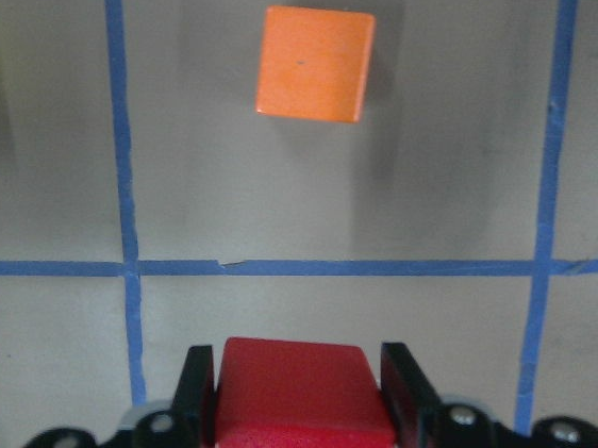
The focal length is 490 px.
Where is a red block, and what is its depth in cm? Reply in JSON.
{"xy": [289, 394], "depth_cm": 14.1}
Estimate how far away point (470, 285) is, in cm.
29.3
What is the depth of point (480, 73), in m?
0.267
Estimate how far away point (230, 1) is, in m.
0.269
